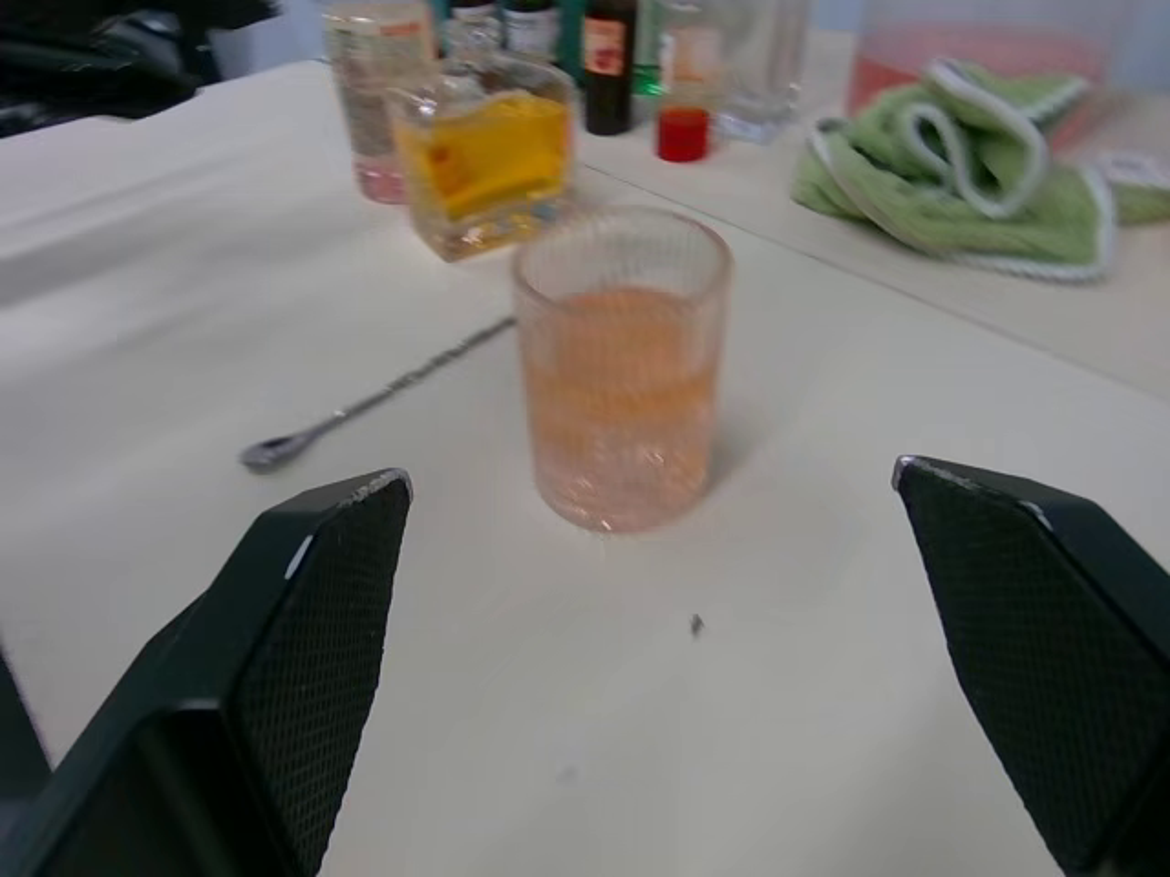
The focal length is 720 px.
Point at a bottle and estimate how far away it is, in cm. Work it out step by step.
Pixel: (607, 81)
Edge pixels: (584, 67), (631, 67)
Size in the image = 631 - 584 = 47 px
True size ≈ 3.5 cm
Depth = focal length × true size / size in the image = 720 × 3.5 / 47 = 53.6 cm
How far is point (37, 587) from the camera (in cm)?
24.6
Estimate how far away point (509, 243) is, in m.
0.422
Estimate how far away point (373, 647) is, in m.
0.087
